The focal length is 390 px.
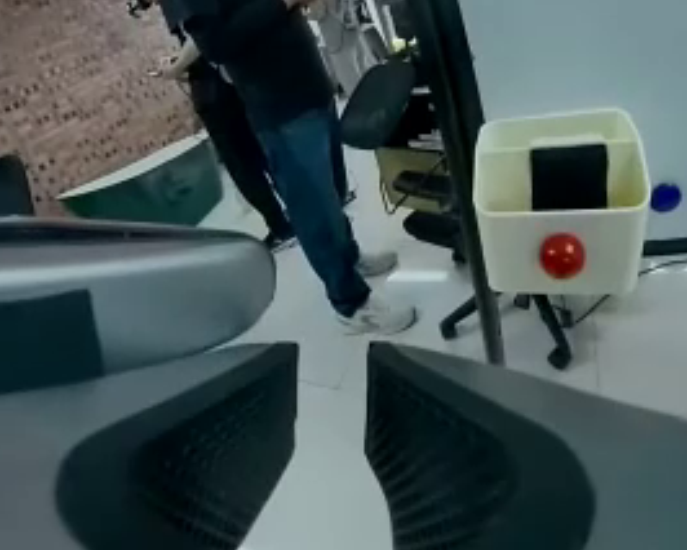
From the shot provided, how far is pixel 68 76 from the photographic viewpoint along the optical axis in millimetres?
2389

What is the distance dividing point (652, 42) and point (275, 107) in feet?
3.04

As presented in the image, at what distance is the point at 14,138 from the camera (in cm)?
220.1

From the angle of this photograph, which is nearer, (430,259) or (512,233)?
(512,233)

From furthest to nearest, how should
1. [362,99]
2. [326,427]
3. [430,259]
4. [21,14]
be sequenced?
1. [21,14]
2. [430,259]
3. [326,427]
4. [362,99]

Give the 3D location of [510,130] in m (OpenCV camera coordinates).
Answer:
(0.143, -0.115, 0.299)

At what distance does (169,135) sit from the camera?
3.17 m

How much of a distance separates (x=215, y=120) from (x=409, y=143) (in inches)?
43.00

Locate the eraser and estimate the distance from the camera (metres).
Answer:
(566, 174), 0.237 metres

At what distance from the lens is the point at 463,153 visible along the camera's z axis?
32.9 cm

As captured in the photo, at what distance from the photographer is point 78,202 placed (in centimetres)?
211.7

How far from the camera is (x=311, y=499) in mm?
1120

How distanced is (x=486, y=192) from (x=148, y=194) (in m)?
2.61

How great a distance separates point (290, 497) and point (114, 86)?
3202 mm

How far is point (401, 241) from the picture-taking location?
178.2cm

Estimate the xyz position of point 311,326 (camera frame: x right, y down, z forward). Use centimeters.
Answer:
(-12.7, 20.7, 159.3)

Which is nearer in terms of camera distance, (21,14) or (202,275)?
(202,275)

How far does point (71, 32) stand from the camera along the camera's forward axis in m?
2.30
